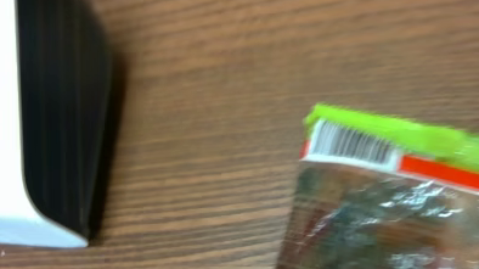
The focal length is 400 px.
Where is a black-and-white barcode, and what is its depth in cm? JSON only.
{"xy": [338, 140], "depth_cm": 18.9}
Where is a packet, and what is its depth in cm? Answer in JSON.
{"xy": [478, 237], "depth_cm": 17.1}
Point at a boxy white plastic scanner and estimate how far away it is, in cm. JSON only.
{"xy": [11, 59], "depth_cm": 13.4}
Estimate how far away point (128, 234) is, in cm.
19.1
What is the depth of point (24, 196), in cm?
14.0
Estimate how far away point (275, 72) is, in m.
0.203
